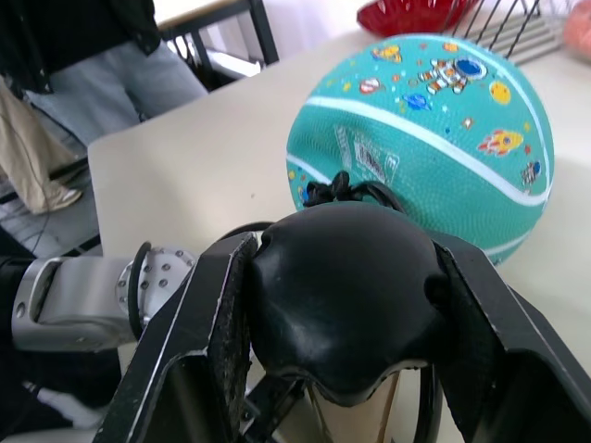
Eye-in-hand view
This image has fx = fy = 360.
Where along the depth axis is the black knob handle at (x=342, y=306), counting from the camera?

around 6.6 centimetres

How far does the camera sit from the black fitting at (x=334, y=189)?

around 19.1 centimetres

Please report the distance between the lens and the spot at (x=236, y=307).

around 7.3 centimetres

